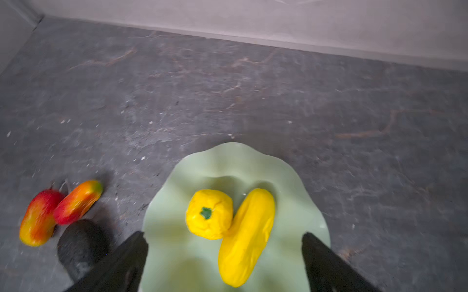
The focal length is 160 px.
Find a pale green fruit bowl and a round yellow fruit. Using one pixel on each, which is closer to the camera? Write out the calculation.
Pale green fruit bowl: pixel (231, 168), depth ~ 24.7 cm
Round yellow fruit: pixel (208, 215), depth ~ 20.3 cm
Comparison: 20.3 < 24.7
Answer: round yellow fruit
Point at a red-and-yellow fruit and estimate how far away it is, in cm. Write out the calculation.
Position in the image: (77, 203)
Edges: (69, 194), (86, 211)
Span in pixels = sqrt((86 - 69)**2 + (211 - 194)**2) = 24 px
Physical span ~ 3.8 cm
Depth = focal length * physical span / span in pixels = 160 * 3.8 / 24 = 25.3 cm
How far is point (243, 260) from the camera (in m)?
0.193
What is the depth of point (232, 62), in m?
0.348
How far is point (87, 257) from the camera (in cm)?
23.2
